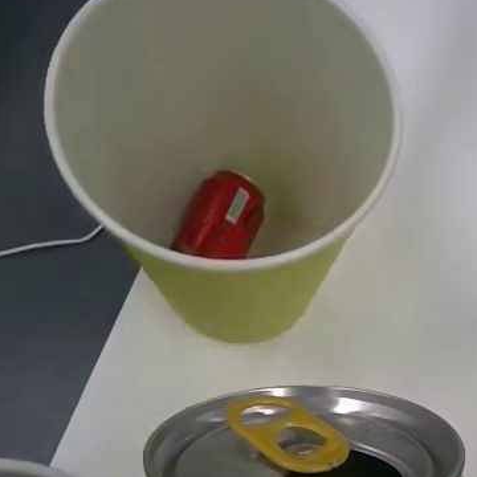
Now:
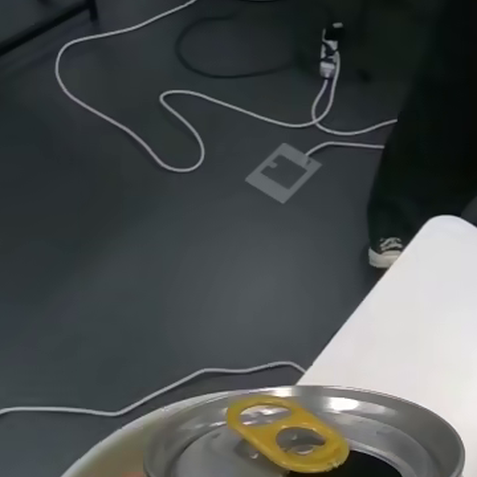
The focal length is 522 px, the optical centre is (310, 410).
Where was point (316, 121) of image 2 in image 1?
out of view
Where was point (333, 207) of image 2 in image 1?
out of view
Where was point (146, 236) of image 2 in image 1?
[46, 51]
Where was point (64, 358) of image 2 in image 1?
[13, 200]
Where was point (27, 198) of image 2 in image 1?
out of view
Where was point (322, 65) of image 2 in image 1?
out of view
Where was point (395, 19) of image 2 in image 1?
out of view
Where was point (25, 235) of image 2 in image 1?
out of view
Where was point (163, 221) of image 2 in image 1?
[58, 30]
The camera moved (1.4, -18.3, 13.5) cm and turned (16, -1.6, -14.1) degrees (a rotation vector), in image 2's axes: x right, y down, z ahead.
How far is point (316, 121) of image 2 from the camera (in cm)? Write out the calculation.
In image 1: out of view, so can't triangulate
Depth: about 182.9 cm
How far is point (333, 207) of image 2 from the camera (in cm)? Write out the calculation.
In image 1: out of view, so can't triangulate
Depth: about 166.8 cm
